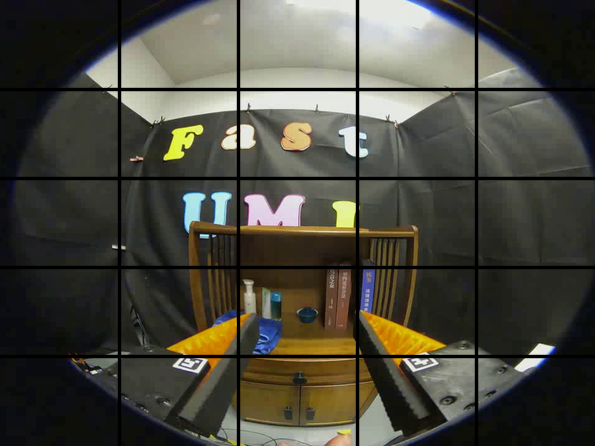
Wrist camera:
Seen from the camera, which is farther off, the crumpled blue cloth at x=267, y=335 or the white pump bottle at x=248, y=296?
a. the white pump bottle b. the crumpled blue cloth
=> a. the white pump bottle
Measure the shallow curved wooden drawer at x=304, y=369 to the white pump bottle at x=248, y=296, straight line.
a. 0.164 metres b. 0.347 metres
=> b. 0.347 metres
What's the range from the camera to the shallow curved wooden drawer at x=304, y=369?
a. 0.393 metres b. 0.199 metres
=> a. 0.393 metres
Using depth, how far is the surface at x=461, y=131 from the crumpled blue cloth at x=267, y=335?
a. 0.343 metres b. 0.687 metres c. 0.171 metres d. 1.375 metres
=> d. 1.375 metres
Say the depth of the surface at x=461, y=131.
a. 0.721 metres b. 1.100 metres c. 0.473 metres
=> a. 0.721 metres
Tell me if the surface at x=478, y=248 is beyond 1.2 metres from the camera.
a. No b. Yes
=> a. No
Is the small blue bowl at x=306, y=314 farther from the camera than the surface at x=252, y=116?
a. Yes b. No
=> b. No
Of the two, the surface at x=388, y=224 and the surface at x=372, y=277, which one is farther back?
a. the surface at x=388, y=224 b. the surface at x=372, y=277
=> a. the surface at x=388, y=224
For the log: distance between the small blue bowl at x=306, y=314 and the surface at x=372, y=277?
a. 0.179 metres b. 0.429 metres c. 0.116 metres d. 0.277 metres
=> d. 0.277 metres
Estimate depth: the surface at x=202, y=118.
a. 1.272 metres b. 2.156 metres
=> a. 1.272 metres
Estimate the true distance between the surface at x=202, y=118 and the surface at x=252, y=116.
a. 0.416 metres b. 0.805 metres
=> a. 0.416 metres
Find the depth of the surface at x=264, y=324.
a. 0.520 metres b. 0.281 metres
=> a. 0.520 metres
